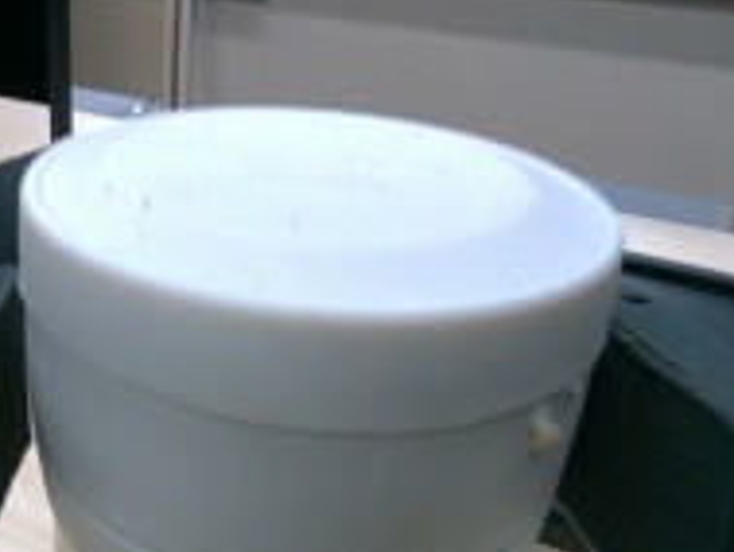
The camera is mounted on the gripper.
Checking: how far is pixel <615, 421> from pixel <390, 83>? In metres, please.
Estimated: 1.674 metres.
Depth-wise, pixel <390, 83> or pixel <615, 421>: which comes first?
Should be pixel <615, 421>.
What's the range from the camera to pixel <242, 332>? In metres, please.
Depth: 0.059 metres.
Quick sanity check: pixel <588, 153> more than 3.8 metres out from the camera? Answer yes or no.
No.
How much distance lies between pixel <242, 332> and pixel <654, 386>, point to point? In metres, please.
Straight line: 0.041 metres.
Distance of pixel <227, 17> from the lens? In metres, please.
It's about 1.778 metres away.
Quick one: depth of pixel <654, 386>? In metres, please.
Pixel <654, 386> sits about 0.081 metres away.
